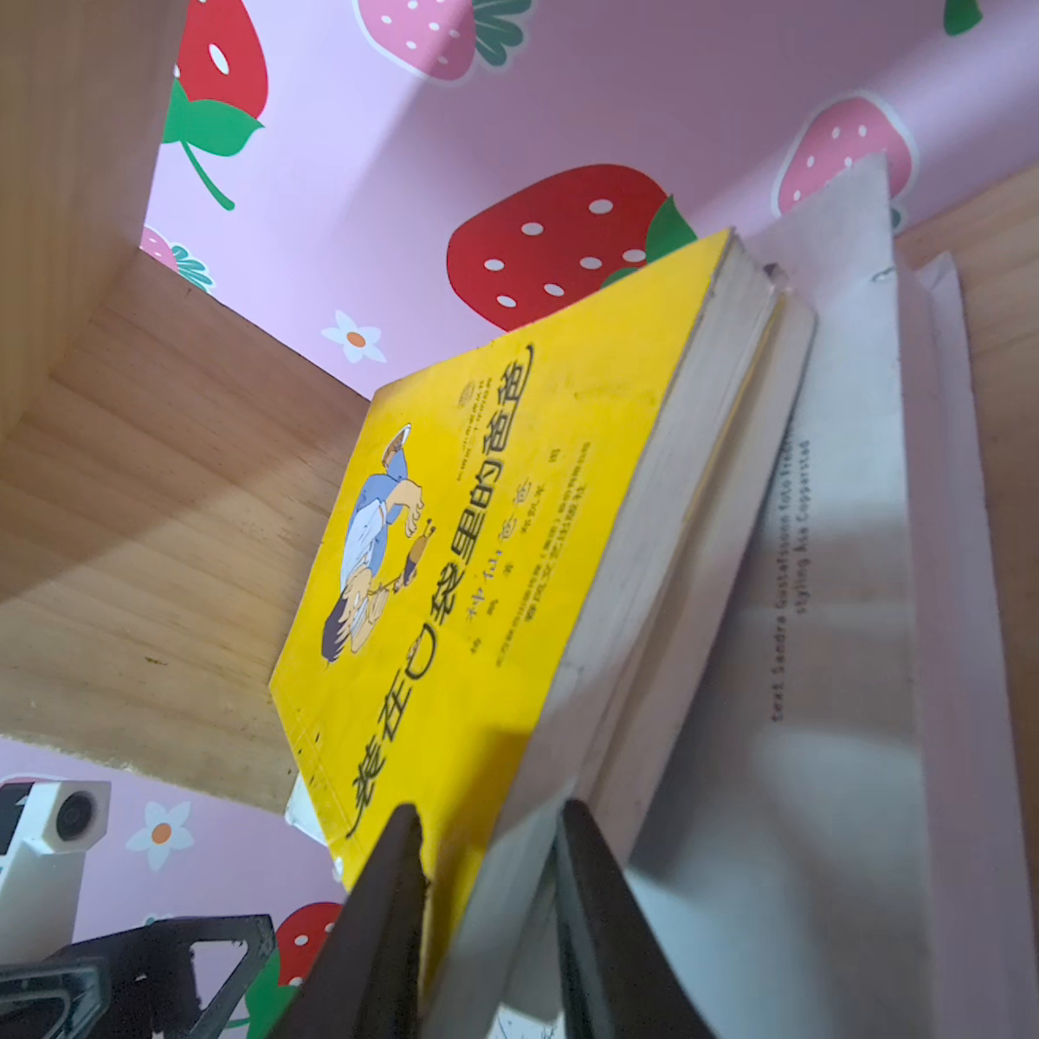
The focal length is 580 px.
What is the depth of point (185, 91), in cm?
39.0
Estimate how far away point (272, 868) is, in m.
0.672
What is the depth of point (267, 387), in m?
0.285
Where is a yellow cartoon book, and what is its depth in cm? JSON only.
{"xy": [537, 456], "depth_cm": 13.2}
